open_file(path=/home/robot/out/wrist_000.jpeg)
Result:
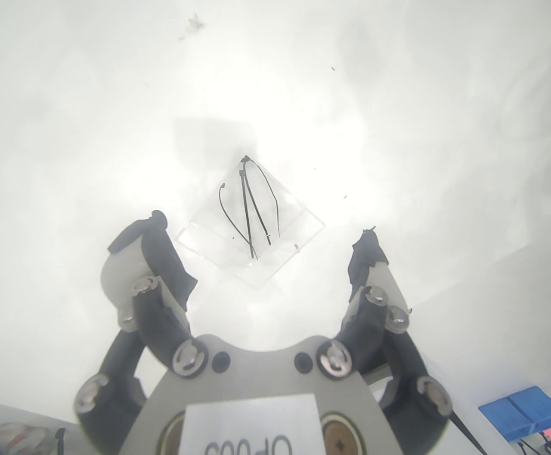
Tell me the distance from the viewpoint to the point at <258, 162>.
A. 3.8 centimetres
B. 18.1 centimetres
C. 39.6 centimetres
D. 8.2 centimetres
B.
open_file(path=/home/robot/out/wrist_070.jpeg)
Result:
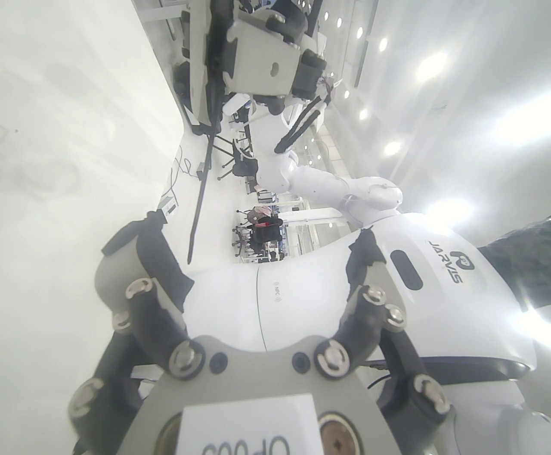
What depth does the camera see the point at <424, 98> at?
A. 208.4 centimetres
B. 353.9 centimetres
B.
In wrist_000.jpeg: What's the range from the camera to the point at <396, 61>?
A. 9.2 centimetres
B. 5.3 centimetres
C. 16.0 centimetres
C.
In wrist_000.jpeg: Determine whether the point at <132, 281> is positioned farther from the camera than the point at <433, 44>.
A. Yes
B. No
B.
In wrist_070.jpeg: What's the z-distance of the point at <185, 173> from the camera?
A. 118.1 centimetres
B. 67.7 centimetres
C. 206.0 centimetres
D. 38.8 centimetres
C.
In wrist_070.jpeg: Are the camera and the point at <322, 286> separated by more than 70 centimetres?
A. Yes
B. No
B.
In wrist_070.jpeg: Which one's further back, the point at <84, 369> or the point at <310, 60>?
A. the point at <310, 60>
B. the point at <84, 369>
B.
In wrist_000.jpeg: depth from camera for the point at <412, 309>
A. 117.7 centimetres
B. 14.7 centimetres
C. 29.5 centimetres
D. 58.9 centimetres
C.
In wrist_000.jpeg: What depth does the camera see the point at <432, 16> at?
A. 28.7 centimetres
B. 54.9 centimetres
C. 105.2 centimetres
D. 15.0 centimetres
D.
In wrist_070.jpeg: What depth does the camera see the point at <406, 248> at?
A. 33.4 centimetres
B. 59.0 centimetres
A.
